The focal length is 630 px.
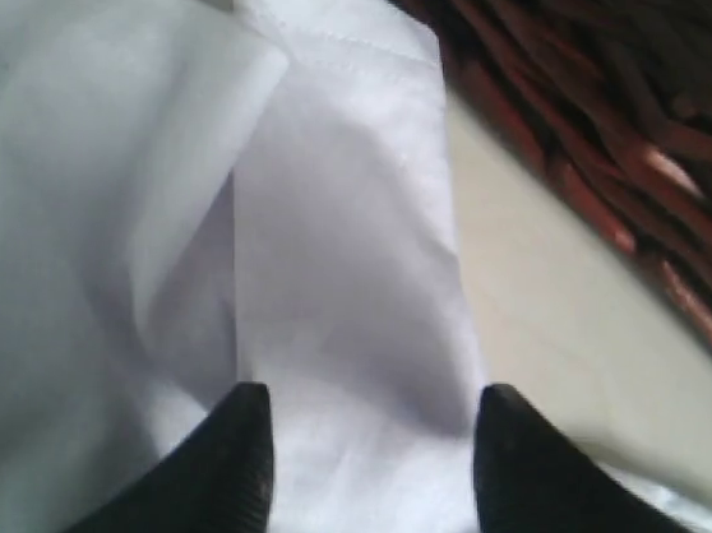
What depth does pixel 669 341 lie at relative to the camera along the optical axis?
6.60 inches

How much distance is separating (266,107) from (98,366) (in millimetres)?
67

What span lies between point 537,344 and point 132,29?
0.122 meters

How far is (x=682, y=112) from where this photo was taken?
123mm

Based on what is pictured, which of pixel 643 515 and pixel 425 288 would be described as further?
pixel 425 288

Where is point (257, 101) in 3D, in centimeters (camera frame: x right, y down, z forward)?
(-2.2, -3.7, 14.1)

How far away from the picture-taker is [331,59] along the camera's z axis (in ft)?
0.503

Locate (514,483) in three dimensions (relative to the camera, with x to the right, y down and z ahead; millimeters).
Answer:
(25, 35, 101)

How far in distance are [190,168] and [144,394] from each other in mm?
47

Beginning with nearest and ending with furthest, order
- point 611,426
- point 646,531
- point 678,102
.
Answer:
point 646,531 < point 678,102 < point 611,426

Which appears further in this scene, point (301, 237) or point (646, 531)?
point (301, 237)

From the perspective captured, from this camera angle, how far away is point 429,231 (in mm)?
149

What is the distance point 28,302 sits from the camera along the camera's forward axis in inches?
4.97

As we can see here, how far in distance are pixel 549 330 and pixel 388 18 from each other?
90 mm

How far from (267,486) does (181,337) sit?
35 mm

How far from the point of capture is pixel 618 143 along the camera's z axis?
0.140 m

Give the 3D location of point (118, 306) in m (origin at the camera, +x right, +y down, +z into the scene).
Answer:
(-0.048, 0.008, 0.129)

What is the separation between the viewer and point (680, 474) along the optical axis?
15.9 cm

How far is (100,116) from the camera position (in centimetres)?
13.5

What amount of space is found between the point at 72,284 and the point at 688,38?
0.413ft

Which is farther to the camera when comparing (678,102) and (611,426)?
(611,426)

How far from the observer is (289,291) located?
0.141 metres

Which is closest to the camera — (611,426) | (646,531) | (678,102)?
(646,531)
